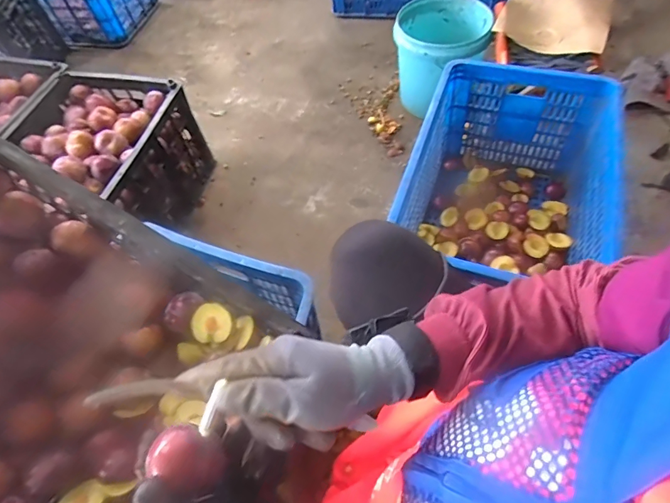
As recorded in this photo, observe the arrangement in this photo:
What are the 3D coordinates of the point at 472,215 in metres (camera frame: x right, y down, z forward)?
(0.341, -0.089, 1.019)

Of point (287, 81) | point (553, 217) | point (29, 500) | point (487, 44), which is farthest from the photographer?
point (287, 81)

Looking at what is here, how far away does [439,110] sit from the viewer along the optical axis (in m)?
1.044

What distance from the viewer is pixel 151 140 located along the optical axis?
0.980 meters

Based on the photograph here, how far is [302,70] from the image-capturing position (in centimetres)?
148.9

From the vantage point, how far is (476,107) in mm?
1015

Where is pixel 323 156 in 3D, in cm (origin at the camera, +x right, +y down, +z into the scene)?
(-3.3, -28.9, 125.6)

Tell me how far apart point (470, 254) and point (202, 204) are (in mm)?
744

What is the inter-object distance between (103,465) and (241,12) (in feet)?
5.530

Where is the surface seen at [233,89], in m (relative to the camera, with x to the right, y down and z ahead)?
(-0.355, -0.572, 1.473)

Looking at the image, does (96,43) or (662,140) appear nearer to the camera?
(662,140)

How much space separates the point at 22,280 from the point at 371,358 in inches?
17.19

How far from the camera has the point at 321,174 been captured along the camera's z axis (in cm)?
121.4

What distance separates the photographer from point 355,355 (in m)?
0.311

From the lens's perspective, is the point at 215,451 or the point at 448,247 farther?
the point at 448,247

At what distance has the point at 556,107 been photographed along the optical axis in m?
0.952

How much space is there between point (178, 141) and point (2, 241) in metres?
0.665

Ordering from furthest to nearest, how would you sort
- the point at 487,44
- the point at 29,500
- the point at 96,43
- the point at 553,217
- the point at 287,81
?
the point at 96,43, the point at 287,81, the point at 487,44, the point at 553,217, the point at 29,500

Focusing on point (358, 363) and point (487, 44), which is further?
point (487, 44)

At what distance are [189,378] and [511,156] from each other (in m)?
1.041

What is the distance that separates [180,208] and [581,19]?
1278 mm

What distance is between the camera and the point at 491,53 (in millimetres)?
1066

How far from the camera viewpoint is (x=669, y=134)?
1.077 m
